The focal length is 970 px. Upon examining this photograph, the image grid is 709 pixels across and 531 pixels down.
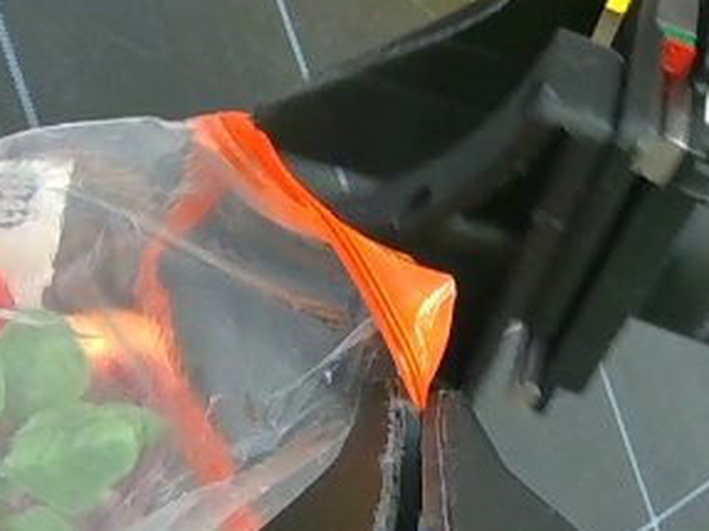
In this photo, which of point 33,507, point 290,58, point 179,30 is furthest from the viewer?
point 290,58

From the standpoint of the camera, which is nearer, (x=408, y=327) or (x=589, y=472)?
(x=408, y=327)

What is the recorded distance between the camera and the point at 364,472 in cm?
10.6

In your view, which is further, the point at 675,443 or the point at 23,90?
the point at 675,443

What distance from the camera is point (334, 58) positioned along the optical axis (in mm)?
392

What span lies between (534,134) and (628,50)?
2.4 centimetres

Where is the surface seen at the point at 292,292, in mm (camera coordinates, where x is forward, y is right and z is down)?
(203, -12, 6)

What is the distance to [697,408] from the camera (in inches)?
18.44

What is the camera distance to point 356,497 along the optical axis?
9.9 centimetres

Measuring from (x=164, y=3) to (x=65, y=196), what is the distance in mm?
134

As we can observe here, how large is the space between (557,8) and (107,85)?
174mm

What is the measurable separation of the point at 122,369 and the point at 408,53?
0.103 m

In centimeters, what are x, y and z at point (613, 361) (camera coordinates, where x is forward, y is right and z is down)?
(44.2, 12.1, 4.5)

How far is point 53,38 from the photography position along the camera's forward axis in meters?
0.331

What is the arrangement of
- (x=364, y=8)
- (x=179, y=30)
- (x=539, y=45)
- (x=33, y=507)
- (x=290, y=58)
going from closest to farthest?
(x=539, y=45), (x=33, y=507), (x=179, y=30), (x=290, y=58), (x=364, y=8)

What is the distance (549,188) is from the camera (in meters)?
0.164

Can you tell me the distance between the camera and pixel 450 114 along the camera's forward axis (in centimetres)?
24.3

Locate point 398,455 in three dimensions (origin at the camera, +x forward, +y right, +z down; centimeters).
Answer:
(11.2, 0.5, 2.2)

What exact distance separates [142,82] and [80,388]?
0.136 metres

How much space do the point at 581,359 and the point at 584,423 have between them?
0.778 feet

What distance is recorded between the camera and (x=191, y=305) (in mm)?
217

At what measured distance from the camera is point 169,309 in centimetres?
22.1

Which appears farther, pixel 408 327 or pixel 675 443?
pixel 675 443
